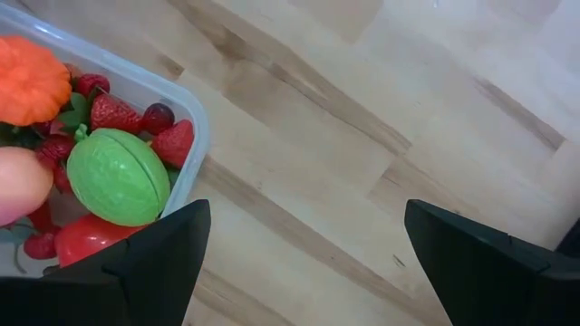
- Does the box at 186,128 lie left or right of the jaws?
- In this image, the box at 186,128 sits on the gripper's left.
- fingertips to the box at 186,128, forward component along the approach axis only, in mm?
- The box at 186,128 lies ahead of the gripper tips, along the gripper axis, by 109 mm.
